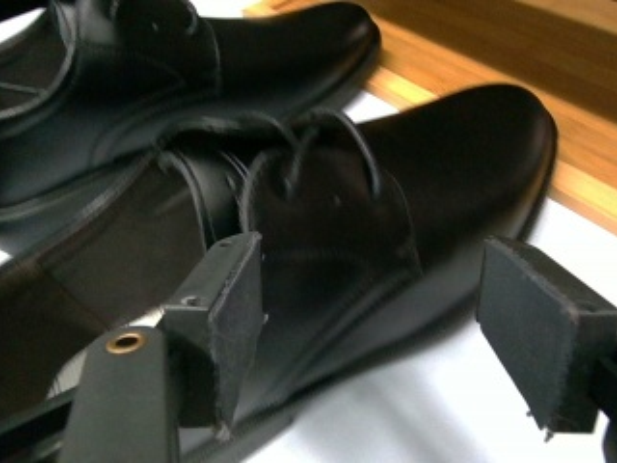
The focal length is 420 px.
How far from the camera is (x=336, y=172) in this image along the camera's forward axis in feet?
0.495

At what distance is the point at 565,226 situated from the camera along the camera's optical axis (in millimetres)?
216

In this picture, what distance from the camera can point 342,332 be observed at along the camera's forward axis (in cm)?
14.9

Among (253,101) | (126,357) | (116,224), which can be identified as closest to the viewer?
(126,357)

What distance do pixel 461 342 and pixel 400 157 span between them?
3.55 inches

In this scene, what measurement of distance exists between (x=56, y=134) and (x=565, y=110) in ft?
0.969

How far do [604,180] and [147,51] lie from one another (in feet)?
0.835

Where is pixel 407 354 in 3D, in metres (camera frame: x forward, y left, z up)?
(0.191, -0.046, -0.057)

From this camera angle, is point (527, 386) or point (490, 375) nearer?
point (527, 386)

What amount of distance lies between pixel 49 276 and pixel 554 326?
16.5cm

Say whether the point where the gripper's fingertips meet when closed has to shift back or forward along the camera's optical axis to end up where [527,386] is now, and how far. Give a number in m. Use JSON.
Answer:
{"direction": "back", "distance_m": 0.033}

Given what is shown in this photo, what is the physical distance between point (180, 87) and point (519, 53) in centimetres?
24.3

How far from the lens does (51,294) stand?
0.524 feet

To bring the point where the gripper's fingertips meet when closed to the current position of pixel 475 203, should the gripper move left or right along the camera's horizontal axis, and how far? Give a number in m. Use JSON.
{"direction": "right", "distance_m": 0.059}

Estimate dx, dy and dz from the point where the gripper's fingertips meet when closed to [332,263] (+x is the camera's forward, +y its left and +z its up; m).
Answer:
(0.030, 0.006, -0.004)

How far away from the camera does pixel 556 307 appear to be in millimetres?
70

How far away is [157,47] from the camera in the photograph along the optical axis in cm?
21.9

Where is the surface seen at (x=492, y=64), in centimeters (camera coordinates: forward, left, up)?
(29.8, -13.5, 12.2)

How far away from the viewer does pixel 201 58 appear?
0.233m

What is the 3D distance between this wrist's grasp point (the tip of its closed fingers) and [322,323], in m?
0.040

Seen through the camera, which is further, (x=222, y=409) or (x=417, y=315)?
(x=417, y=315)

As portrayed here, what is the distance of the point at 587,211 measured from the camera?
0.703ft

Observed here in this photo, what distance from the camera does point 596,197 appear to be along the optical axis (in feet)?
0.701

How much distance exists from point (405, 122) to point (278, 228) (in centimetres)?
10.1

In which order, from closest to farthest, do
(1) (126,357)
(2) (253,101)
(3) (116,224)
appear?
(1) (126,357)
(3) (116,224)
(2) (253,101)

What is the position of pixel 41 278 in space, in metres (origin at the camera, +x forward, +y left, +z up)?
(0.158, 0.098, -0.017)
